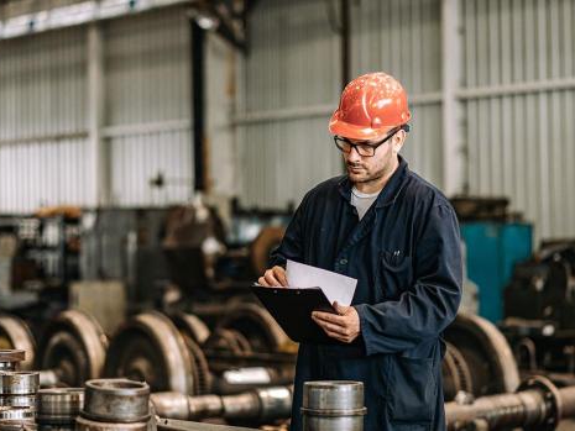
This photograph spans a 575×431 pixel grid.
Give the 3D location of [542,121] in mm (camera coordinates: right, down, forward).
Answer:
(2780, -1026, 12606)

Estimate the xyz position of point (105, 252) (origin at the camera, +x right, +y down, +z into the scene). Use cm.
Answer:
(-216, 44, 1361)

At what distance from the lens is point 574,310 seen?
31.1ft

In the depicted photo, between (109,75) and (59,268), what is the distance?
467 cm

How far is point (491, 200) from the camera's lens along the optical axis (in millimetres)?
11281

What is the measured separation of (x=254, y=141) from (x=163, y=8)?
2.59 metres

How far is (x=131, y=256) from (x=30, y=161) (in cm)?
610

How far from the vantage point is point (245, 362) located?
24.9 ft

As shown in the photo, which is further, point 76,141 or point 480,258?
point 76,141

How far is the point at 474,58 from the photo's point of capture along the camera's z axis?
43.2 ft

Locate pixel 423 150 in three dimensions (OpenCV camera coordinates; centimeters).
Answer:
(160, -77, 1358)

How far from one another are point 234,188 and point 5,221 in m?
3.14

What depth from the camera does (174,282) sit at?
1220 cm

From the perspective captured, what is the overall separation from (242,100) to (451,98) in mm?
3530

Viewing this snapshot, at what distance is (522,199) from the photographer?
41.8 ft

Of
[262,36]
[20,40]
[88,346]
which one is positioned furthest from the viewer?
[20,40]

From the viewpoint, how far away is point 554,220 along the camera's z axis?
12.4 m

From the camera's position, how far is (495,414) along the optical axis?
5.64 m

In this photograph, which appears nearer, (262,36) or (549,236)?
(549,236)

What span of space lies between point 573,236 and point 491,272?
6.43ft

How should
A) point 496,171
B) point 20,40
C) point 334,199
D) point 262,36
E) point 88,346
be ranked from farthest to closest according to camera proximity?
point 20,40 → point 262,36 → point 496,171 → point 88,346 → point 334,199

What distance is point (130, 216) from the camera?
1370cm
